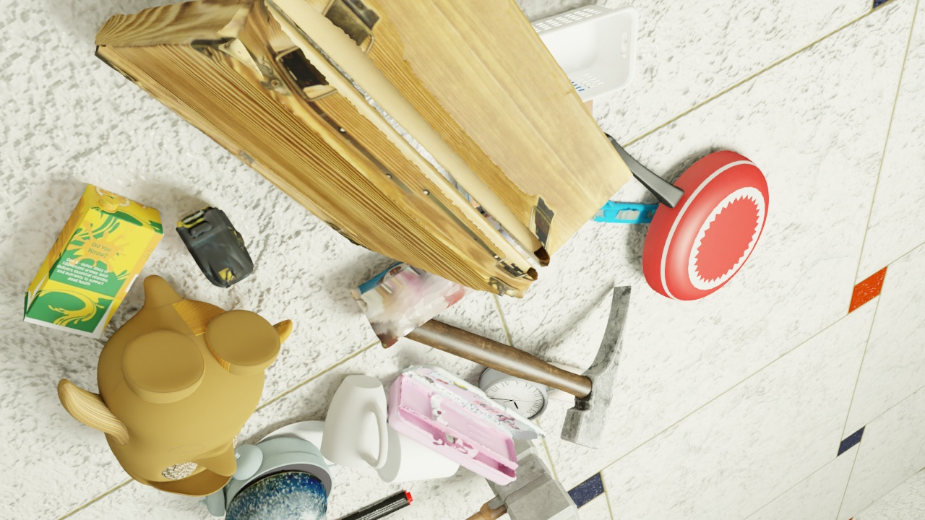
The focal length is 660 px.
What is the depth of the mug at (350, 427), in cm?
75.8
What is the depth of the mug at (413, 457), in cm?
87.2
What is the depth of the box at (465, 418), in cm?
82.3
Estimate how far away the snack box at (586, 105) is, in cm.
68.0
